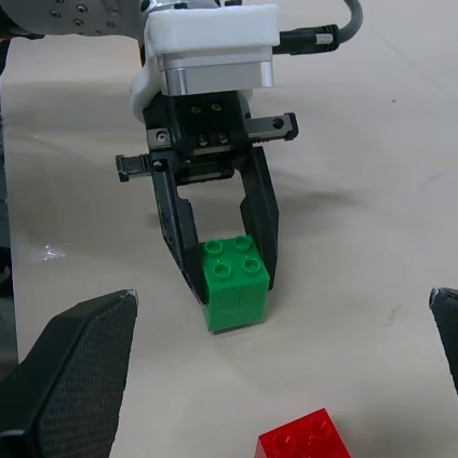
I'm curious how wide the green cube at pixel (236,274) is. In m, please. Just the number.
0.030
